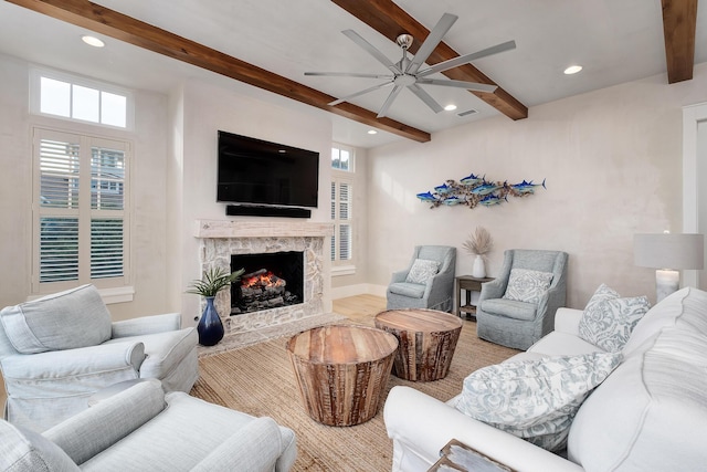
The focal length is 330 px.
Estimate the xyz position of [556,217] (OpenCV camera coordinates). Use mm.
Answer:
(2525, -234, 4133)

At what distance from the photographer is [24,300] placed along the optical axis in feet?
10.6

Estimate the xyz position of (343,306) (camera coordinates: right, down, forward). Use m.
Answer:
(-0.17, 1.15, 5.39)

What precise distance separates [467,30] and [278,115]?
254 centimetres

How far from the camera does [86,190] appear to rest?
3541 mm

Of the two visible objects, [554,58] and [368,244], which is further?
[368,244]

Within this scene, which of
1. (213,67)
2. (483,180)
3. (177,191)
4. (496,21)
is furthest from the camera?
(483,180)

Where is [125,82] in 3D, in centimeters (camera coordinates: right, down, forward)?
(-251, -169, 365)

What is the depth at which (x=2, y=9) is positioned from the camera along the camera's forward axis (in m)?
2.46

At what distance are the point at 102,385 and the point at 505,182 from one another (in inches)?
184

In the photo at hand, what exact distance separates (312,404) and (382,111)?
2.46m

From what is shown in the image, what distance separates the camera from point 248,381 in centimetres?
270

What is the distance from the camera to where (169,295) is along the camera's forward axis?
157 inches

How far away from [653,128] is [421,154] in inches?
115

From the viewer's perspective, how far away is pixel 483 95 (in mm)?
3617

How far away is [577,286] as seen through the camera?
3959 mm

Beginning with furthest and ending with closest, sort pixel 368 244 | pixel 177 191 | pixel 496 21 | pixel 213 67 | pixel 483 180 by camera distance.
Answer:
pixel 368 244 > pixel 483 180 > pixel 177 191 > pixel 213 67 > pixel 496 21

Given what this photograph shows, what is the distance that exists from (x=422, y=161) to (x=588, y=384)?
192 inches

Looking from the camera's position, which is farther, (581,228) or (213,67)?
(581,228)

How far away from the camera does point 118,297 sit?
371 cm

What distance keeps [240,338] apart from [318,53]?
307cm

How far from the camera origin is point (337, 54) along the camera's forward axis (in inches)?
121

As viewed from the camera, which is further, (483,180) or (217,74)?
(483,180)
